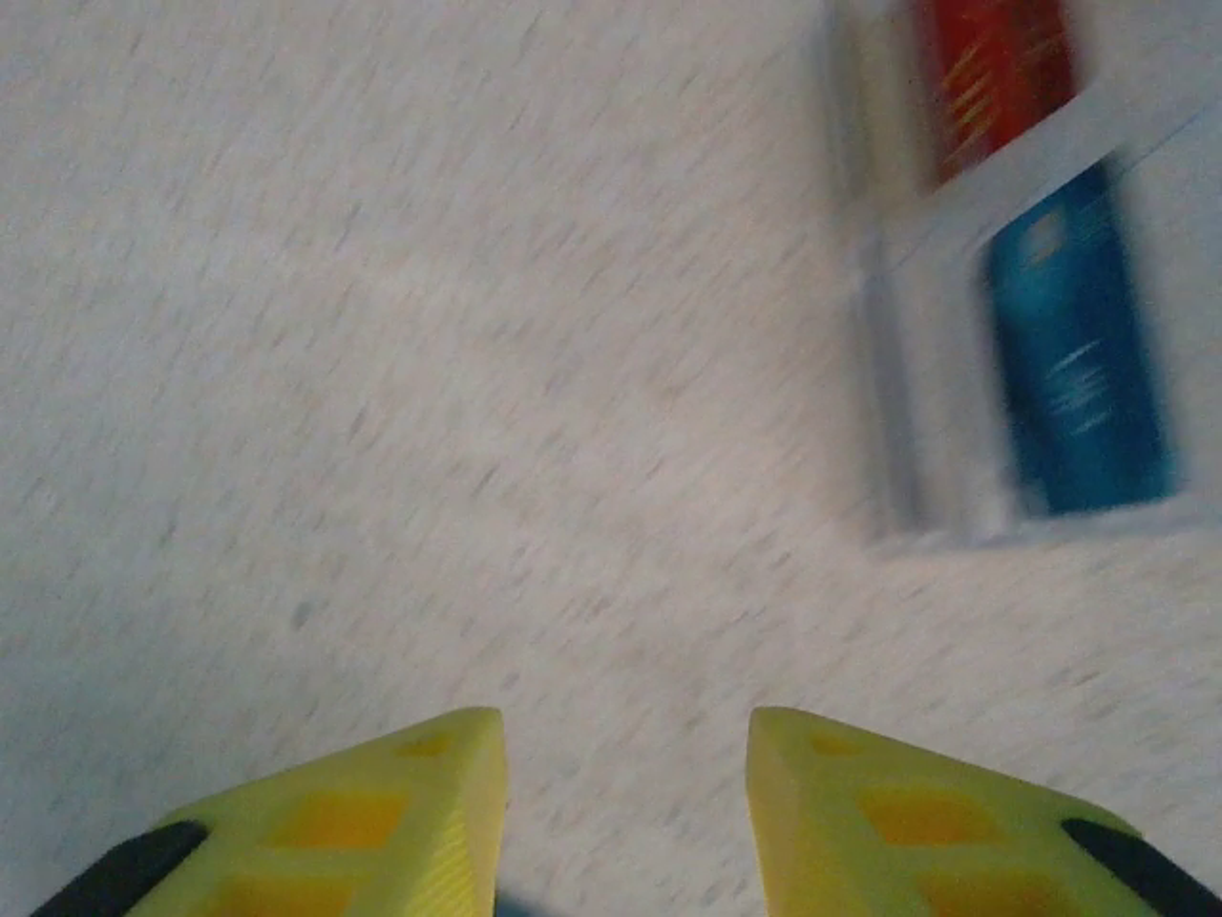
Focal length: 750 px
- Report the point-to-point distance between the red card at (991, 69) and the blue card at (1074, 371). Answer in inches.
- Approximately 3.5 inches
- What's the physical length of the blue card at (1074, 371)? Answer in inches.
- Approximately 3.2 inches
